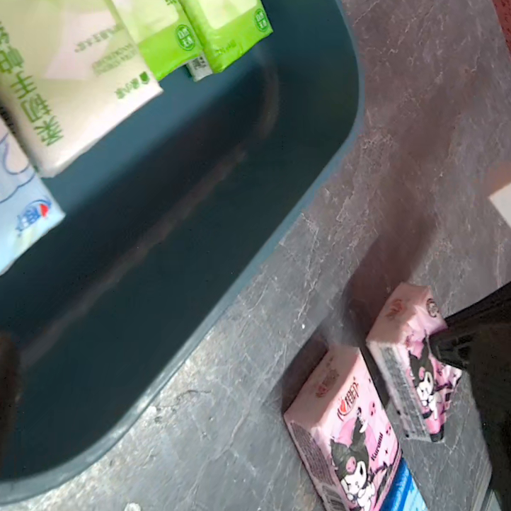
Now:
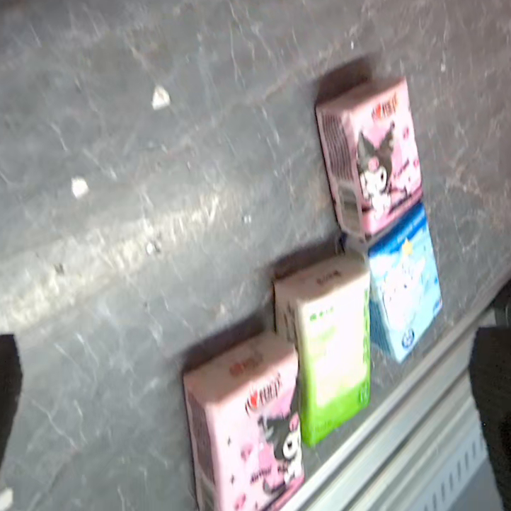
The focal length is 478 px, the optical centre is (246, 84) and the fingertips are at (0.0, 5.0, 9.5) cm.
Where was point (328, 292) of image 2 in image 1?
out of view
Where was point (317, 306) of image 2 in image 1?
out of view
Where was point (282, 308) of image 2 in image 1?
out of view
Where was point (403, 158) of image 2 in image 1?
[376, 435]
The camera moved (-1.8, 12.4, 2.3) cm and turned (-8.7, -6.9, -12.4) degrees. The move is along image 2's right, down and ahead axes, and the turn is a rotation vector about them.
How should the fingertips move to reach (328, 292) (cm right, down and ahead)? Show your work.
Match in image 1: out of view, so can't triangulate
Estimated depth ≈ 24.6 cm
Right of the camera ≈ 4.2 cm
Down from the camera ≈ 10.1 cm
Offset = (right, down, depth) - fingertips = (4.2, 10.1, 24.6) - (0.0, 5.0, 9.5) = (4.2, 5.1, 15.1) cm
Between the fingers? no
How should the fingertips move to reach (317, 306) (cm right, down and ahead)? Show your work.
Match in image 1: out of view, so can't triangulate
Estimated depth ≈ 24.0 cm
Right of the camera ≈ 3.6 cm
Down from the camera ≈ 10.4 cm
Offset = (right, down, depth) - fingertips = (3.6, 10.4, 24.0) - (0.0, 5.0, 9.5) = (3.6, 5.4, 14.5) cm
Between the fingers? no
